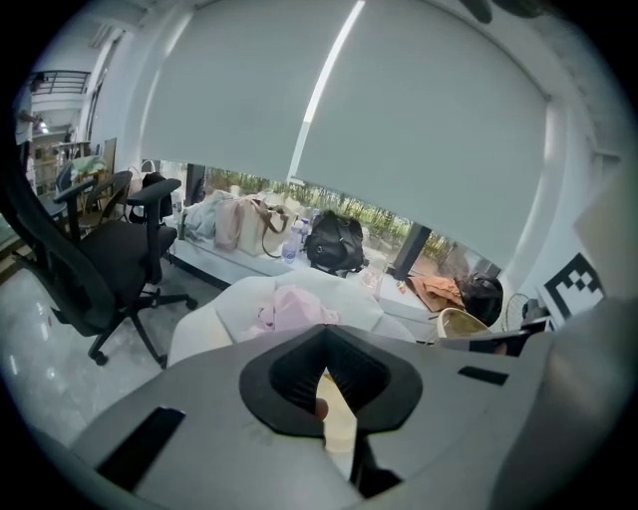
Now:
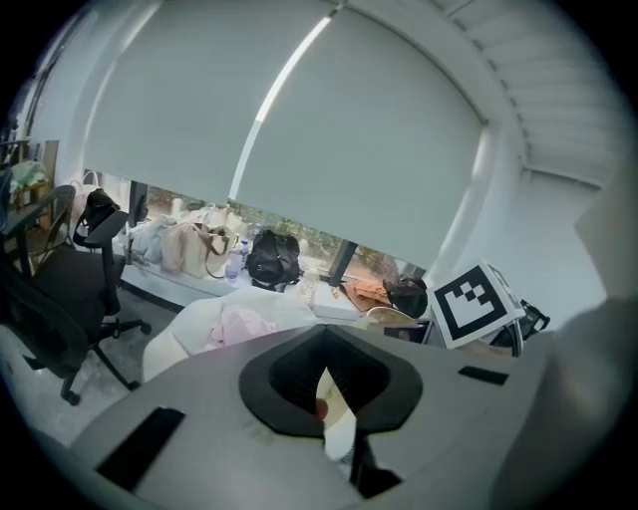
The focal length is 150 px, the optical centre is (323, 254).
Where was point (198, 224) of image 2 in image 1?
[256, 200]
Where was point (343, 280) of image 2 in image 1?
[410, 274]
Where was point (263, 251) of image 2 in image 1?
[324, 233]
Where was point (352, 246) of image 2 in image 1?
[424, 234]
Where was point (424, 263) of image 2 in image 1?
[498, 260]
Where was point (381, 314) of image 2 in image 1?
[449, 317]
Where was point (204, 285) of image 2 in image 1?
[260, 264]
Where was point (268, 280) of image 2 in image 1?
[328, 264]
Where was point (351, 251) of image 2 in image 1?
[422, 241]
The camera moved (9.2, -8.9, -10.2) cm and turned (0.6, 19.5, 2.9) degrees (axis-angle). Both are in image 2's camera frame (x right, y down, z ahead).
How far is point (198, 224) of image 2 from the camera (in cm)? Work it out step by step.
Same point in image 1: (256, 200)
Lens distortion: too large to triangulate
Estimated depth ≈ 67.4 cm
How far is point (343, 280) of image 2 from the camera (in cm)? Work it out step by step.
Same point in image 1: (410, 274)
Lens distortion: too large to triangulate
Estimated depth ≈ 123.6 cm
